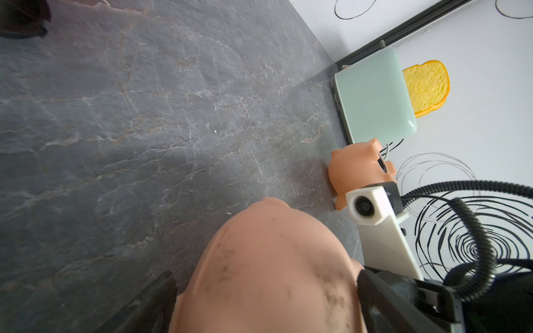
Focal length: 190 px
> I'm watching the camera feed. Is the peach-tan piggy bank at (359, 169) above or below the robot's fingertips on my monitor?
above
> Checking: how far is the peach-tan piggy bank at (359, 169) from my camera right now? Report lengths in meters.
0.316
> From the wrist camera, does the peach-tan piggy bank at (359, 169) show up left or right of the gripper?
right
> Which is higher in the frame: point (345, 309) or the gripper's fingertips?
the gripper's fingertips
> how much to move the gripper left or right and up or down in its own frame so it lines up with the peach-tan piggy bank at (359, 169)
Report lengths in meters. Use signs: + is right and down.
[0.161, 0.056]
